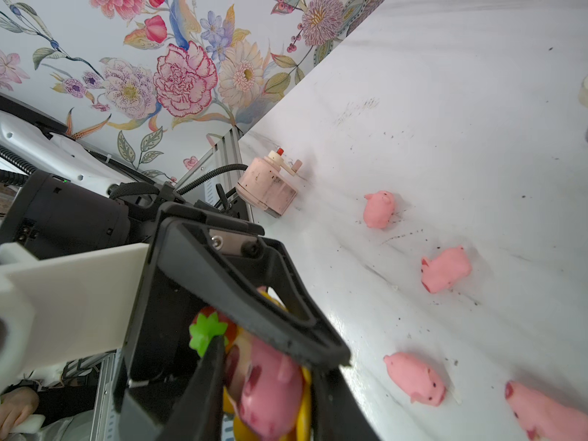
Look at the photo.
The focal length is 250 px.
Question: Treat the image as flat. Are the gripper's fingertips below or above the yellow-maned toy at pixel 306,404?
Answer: above

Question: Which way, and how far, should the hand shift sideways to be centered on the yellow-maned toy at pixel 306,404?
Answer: 13 millimeters right

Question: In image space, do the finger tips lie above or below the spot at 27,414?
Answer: above

